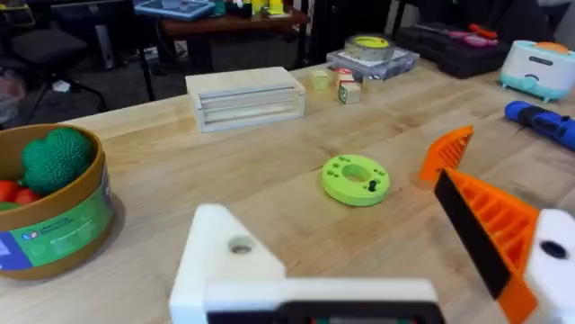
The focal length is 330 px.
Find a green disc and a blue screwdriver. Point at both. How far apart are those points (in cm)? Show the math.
Green disc: at (354, 175), depth ≈ 45.7 cm
Blue screwdriver: at (553, 125), depth ≈ 54.3 cm
Offset across the image ≈ 35.9 cm
Depth offset = 54.3 - 45.7 = 8.6 cm
Total distance = √(offset across the image² + depth offset²) = √(35.9² + 8.6²) = 36.9 cm
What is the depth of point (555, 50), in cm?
65.3
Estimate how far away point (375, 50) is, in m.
0.713
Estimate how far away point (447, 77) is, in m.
0.764
